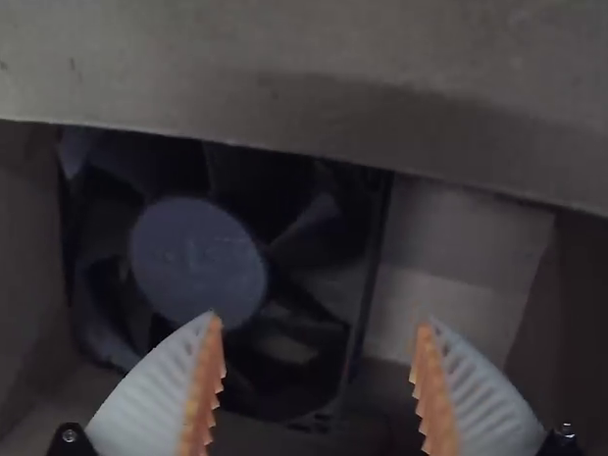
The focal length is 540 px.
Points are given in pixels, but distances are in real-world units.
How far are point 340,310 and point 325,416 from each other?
4.5cm

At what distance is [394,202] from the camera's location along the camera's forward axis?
15.3cm

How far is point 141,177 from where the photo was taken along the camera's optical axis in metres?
0.164

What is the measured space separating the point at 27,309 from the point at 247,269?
0.085m

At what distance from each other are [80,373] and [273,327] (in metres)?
0.092

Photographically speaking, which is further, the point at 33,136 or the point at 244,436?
the point at 244,436

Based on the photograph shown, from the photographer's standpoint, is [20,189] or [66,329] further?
[66,329]

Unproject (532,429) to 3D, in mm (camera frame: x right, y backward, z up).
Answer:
(47, -95, -41)

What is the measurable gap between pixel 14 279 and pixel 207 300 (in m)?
0.070

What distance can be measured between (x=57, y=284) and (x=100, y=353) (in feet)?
0.114

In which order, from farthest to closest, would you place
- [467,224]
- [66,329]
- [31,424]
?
[66,329], [31,424], [467,224]

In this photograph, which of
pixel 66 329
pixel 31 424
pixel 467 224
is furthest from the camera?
pixel 66 329

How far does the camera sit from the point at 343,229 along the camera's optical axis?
154mm

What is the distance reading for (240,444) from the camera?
18.5cm

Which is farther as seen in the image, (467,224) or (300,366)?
(300,366)

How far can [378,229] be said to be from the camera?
152mm

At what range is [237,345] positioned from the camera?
0.181 meters

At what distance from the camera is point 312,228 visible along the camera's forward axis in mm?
156

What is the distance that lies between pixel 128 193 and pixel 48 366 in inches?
3.21

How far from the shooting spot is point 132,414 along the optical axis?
0.103 meters

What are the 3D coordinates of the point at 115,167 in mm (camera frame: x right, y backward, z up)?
(-61, -165, 20)

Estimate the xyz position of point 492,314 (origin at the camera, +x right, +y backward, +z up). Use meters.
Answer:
(0.058, -0.155, -0.026)

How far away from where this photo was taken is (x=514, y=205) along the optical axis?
143mm
